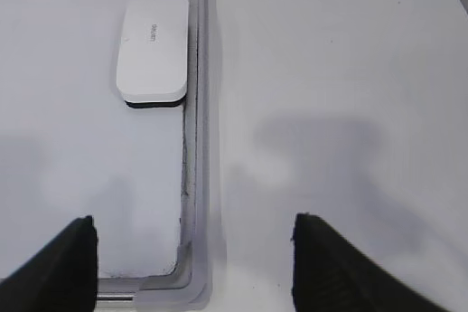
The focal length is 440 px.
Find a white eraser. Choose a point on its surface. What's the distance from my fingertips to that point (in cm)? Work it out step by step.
Where the fingertips would meet: at (193, 243), depth ~ 12.1 cm
White eraser: at (152, 65), depth ~ 38.5 cm
Ahead = object depth - fingertip depth = 38.5 - 12.1 = 26.4 cm
Right of the fingertips ~ -3.8 cm
Down from the fingertips ~ -9.9 cm
Distance = sqrt(ahead**2 + right**2 + down**2) = sqrt(26.4**2 + (-3.8)**2 + (-9.9)**2) = 28.5 cm
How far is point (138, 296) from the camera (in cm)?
29.1
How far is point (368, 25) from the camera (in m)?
0.456
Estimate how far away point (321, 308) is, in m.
0.099
